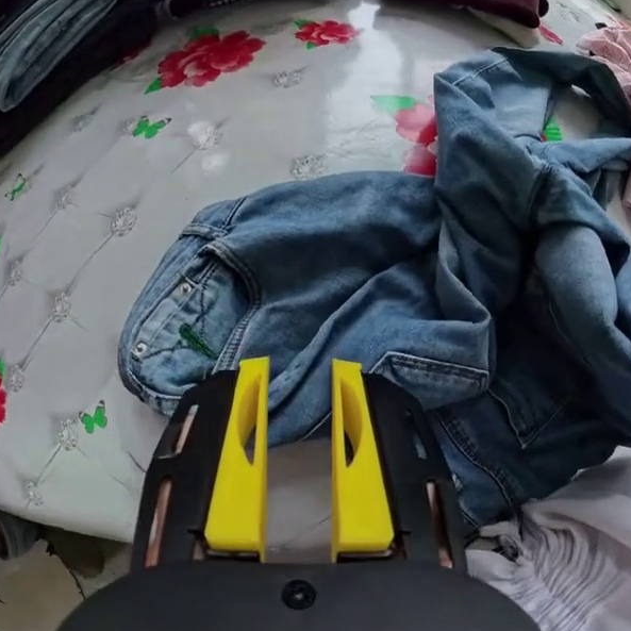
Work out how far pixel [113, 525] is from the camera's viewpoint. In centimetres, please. 20.4
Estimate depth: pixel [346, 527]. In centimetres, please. 5.7
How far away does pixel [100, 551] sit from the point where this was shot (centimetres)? 58.4
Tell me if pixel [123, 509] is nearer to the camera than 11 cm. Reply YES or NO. NO
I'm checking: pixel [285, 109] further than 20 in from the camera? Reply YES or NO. NO
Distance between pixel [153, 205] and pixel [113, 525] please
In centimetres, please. 31.4
